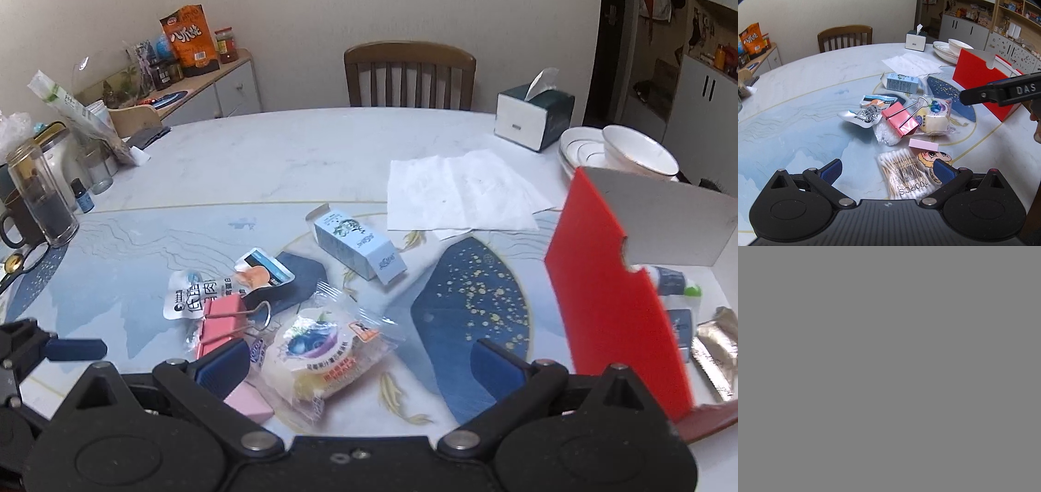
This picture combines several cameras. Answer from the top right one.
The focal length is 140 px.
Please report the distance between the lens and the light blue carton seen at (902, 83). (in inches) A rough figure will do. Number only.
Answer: 12
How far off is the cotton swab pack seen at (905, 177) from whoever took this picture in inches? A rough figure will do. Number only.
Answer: 6
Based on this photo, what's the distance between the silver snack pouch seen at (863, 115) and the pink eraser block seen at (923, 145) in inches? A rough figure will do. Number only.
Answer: 4
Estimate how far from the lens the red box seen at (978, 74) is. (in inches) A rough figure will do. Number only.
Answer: 12
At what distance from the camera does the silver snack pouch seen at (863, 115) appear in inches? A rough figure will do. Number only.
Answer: 9
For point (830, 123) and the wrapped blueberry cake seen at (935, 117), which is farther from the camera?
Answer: point (830, 123)
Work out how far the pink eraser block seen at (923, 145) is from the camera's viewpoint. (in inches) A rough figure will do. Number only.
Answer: 7
